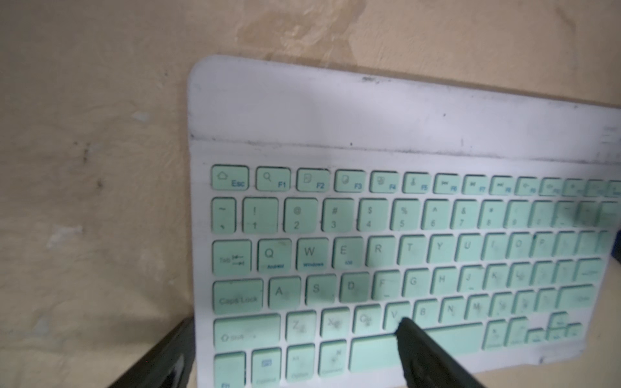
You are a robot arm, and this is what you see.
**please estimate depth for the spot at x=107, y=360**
It's roughly 9.0 cm from the lens.

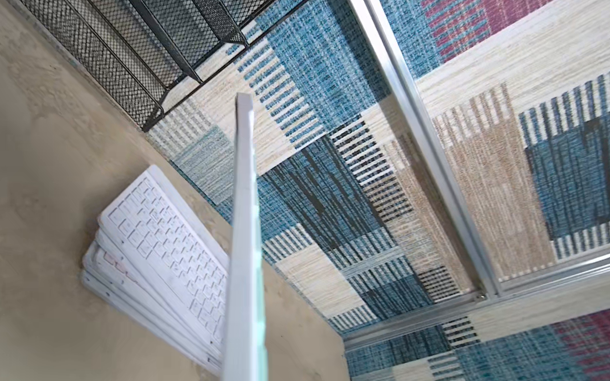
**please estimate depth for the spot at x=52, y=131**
It's roughly 33.0 cm from the lens.

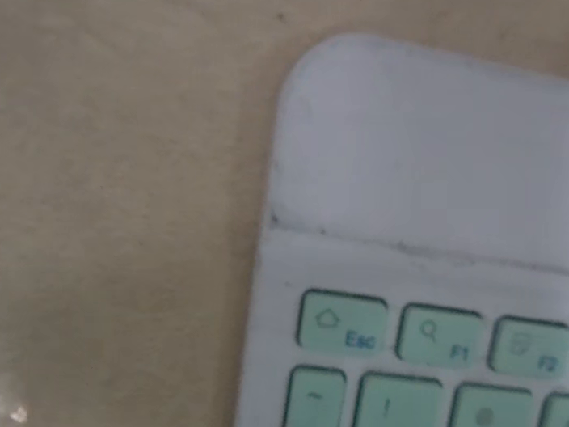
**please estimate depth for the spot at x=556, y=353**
It's roughly 8.5 cm from the lens.

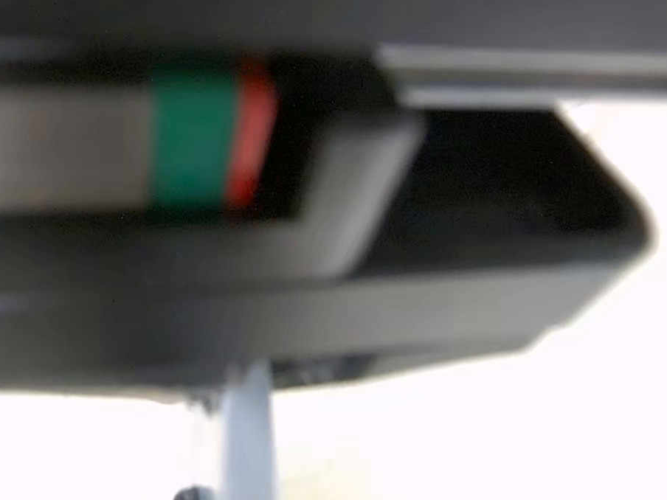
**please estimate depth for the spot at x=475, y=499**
It's roughly 24.2 cm from the lens.

